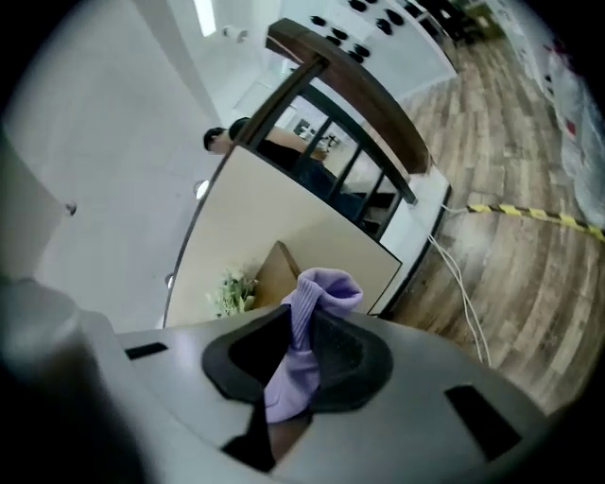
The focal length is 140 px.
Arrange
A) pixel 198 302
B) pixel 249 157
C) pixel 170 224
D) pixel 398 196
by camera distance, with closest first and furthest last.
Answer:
pixel 249 157 < pixel 198 302 < pixel 398 196 < pixel 170 224

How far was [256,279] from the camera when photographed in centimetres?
43.0

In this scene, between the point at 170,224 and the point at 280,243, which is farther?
the point at 170,224

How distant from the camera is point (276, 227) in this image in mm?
437

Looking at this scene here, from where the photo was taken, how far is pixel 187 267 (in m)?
0.387

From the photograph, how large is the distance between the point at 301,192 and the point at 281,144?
7.63 inches

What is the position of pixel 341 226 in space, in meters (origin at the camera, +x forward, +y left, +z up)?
(0.497, -0.140, 0.034)

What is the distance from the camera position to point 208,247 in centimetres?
39.3

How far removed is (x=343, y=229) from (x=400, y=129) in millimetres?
658

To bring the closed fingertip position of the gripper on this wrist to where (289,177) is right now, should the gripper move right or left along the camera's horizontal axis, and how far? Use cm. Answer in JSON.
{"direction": "left", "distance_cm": 3.1}

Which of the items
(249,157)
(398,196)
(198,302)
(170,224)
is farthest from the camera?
(170,224)

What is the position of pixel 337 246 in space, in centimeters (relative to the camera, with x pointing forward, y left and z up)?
(51.1, -12.6, -3.7)

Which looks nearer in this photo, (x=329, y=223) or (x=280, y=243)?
(x=280, y=243)

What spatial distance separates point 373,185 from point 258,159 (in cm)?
51.7

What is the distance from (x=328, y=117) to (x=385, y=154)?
330mm

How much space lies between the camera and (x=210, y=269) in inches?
16.12

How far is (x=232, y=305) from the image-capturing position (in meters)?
0.334

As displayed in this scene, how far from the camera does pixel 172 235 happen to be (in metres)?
3.514

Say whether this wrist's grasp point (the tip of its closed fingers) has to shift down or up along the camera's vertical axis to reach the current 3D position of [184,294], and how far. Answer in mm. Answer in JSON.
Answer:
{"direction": "down", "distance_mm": 155}

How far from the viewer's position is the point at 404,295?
0.658m

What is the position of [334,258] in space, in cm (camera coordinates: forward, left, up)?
(51.8, -11.8, -8.3)

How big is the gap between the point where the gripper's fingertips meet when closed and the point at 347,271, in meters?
0.490

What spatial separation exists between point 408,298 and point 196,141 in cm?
406.6

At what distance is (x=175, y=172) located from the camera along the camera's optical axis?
2.649 m

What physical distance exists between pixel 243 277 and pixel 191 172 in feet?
13.910

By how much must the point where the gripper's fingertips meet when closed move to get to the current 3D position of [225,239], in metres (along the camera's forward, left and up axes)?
(0.297, 0.226, 0.042)
